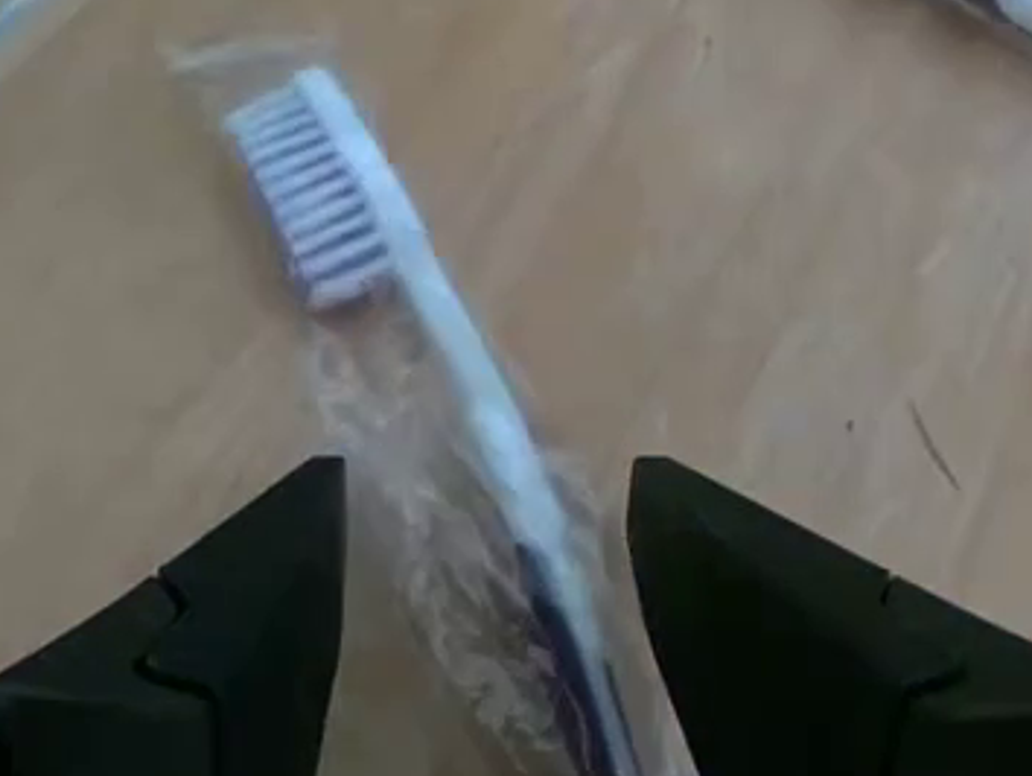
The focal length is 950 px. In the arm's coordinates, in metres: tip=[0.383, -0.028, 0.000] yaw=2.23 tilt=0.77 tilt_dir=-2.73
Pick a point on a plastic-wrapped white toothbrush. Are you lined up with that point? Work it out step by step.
Plastic-wrapped white toothbrush: pixel (459, 447)
Spot straight below the gripper: (472, 497)
Gap right in the image ≈ -0.002 m
Gap up in the image ≈ 0.006 m
Image right, in the arm's axes = (cos(yaw), sin(yaw)) = (cos(2.23), sin(2.23)) = (-0.612, 0.790)
Image up, in the arm's axes = (-sin(yaw), cos(yaw)) = (-0.790, -0.612)
Move = gap right × image right + gap up × image up = -0.002 × (-0.612, 0.790) + 0.006 × (-0.790, -0.612) = (-0.004, -0.005) m
Goal = tip + move = (0.383, -0.028) + (-0.004, -0.005) = (0.379, -0.033) m
Distance to move = √((-0.004)² + (-0.005)²) = 0.006 m
Lined up (within 0.02 m)? 0.006 < 0.02, so yes
